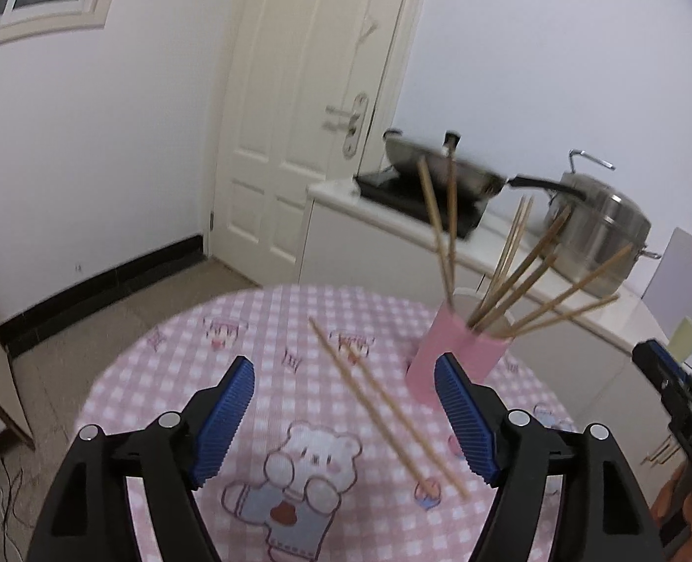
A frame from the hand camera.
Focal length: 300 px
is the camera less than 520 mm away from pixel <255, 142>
No
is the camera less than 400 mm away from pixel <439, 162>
No
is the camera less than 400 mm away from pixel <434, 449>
Yes
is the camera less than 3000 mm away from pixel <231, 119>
Yes
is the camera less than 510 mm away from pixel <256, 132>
No
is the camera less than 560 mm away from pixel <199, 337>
Yes
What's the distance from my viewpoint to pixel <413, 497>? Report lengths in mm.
205
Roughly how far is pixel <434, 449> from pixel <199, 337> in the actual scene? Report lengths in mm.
272
